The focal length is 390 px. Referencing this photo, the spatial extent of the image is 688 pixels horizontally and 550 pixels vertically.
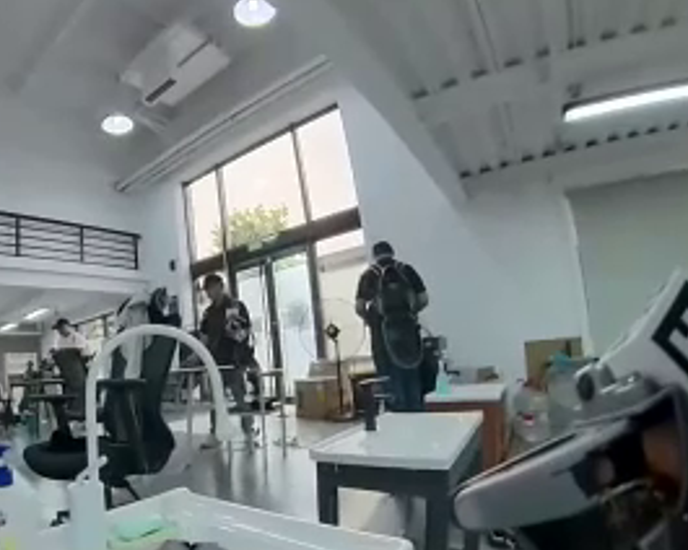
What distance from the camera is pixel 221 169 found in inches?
269.52

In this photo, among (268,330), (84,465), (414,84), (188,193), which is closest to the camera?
(84,465)

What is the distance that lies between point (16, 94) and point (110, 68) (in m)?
1.634

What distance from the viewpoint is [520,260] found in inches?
186.95

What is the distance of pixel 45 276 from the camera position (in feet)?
16.275

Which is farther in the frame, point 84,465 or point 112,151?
point 112,151

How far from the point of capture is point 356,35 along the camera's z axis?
216.3 centimetres

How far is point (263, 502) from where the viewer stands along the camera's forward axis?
204.4 centimetres

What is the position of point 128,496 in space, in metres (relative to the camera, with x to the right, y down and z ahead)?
(-0.862, 0.947, 1.310)

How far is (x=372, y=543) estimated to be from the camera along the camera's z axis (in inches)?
18.94

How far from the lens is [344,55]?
2227 mm

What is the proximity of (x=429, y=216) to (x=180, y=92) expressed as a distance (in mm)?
4251

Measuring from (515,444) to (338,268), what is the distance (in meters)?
3.206

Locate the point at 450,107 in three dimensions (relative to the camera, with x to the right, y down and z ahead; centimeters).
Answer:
(86.4, -128.9, 319.6)

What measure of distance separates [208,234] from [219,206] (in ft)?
1.783

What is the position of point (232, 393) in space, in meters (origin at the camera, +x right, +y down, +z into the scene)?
(-0.870, 0.957, 3.013)

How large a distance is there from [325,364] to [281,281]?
1.546m

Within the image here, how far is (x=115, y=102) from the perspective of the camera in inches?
227.54

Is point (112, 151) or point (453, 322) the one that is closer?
point (453, 322)

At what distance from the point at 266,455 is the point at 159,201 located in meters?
5.744

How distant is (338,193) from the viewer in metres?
5.903

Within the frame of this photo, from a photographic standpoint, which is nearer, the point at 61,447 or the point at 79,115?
the point at 61,447

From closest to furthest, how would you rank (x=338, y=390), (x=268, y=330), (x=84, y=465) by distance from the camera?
1. (x=84, y=465)
2. (x=338, y=390)
3. (x=268, y=330)
